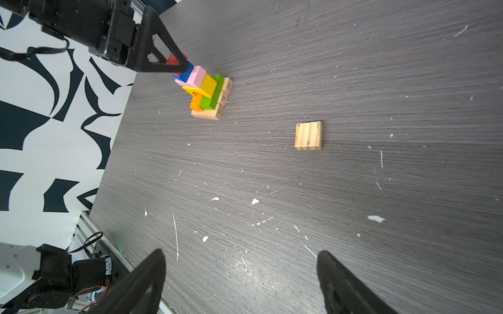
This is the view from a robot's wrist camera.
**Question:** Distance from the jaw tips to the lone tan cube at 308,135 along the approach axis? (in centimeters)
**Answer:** 13.6 centimeters

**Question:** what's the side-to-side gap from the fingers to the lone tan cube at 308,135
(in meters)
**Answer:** 0.082 meters to the right

